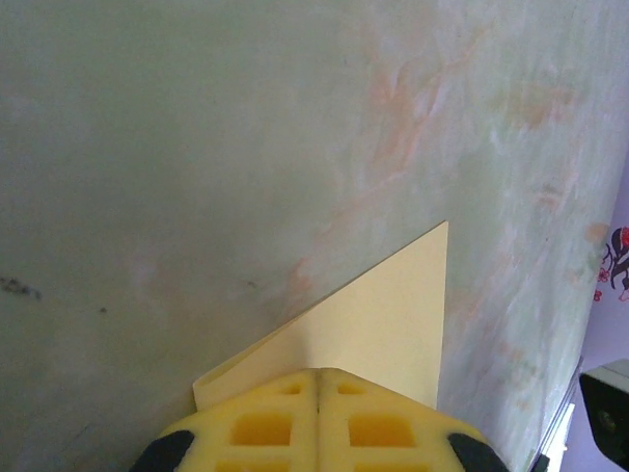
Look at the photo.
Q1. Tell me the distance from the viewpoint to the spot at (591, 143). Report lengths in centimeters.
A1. 30.3 cm

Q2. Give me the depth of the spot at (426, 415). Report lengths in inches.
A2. 2.7 in

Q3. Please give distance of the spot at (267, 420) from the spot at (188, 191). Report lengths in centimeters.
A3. 4.2 cm

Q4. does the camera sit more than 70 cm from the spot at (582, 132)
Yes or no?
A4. no

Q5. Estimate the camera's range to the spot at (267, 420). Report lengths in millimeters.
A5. 72 mm

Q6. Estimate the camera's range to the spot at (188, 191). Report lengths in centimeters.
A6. 6.3 cm

